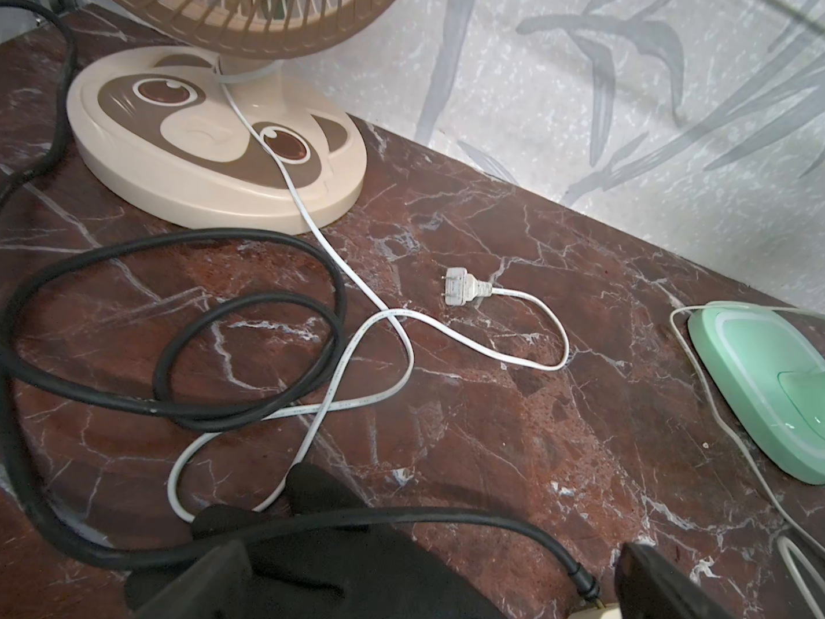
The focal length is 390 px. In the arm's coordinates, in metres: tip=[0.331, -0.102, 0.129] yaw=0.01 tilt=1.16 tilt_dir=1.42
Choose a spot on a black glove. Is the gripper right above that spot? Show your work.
Black glove: pixel (347, 600)
Where the gripper would land: (349, 613)
Gap right in the picture ~ -0.002 m
Gap up in the picture ~ 0.005 m
Picture right, in the arm's axes = (cos(yaw), sin(yaw)) = (cos(0.01), sin(0.01)) = (1.000, 0.010)
Picture up, in the arm's axes = (-sin(yaw), cos(yaw)) = (-0.010, 1.000)
Move = gap right * picture right + gap up * picture up = -0.002 * (1.000, 0.010) + 0.005 * (-0.010, 1.000) = (-0.002, 0.005) m
New position = tip + move = (0.331, -0.102) + (-0.002, 0.005) = (0.329, -0.097) m
Length of the move = sqrt((-0.002)**2 + 0.005**2) = 0.005 m
Lined up (within 0.02 m)? 0.005 < 0.02, so yes
